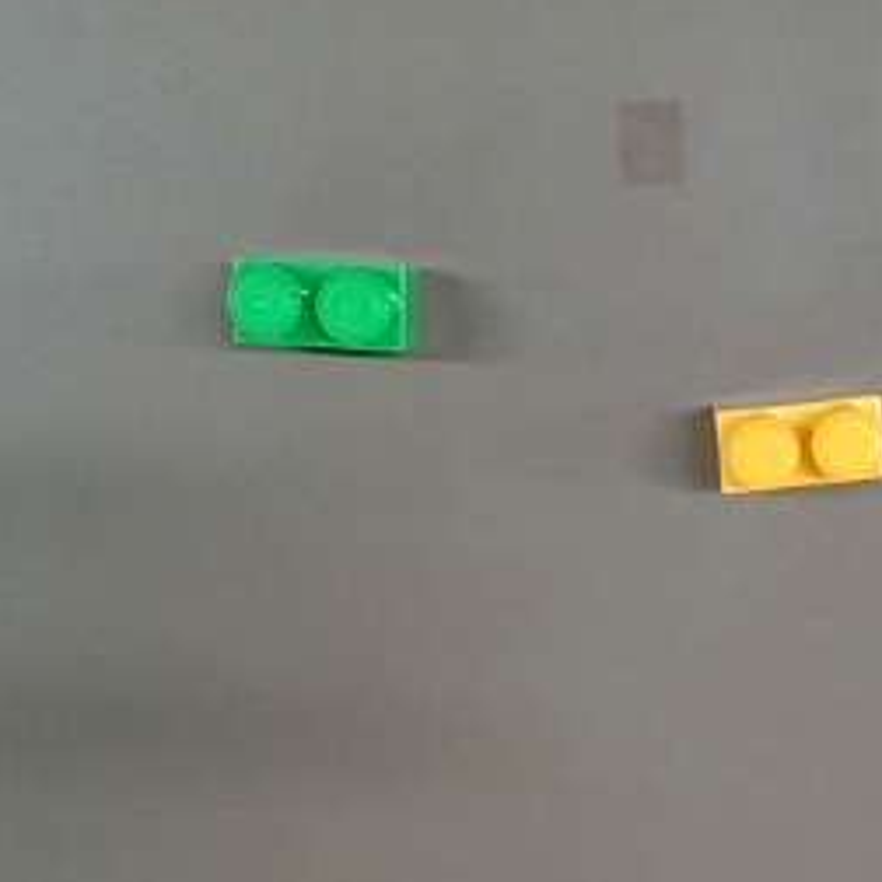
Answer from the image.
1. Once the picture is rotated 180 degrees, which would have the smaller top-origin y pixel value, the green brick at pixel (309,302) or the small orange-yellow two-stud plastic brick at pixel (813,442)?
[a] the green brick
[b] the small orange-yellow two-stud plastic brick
[b] the small orange-yellow two-stud plastic brick
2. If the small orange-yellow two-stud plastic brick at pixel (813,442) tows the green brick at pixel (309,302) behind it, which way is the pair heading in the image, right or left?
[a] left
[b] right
[b] right
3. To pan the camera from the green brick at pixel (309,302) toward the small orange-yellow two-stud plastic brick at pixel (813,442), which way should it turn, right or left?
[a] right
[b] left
[a] right
